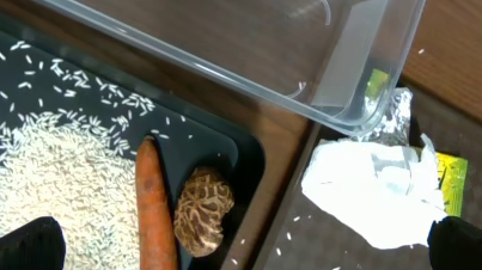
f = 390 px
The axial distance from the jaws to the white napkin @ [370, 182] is 17.9 centimeters.
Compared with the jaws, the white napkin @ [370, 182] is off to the right.
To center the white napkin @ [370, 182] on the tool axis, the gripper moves 9.6 centimeters right and 12.2 centimeters down.
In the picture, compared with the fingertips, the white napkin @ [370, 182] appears higher.
